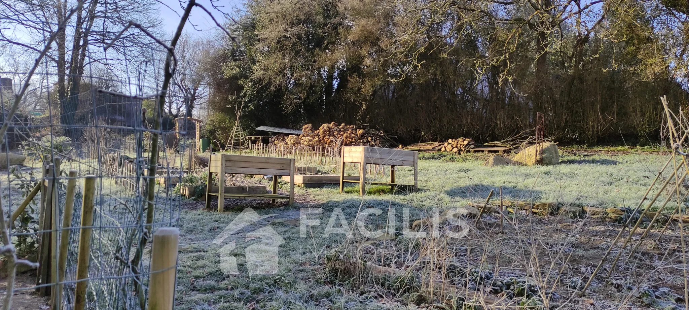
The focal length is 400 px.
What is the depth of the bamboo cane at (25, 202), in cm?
235.4
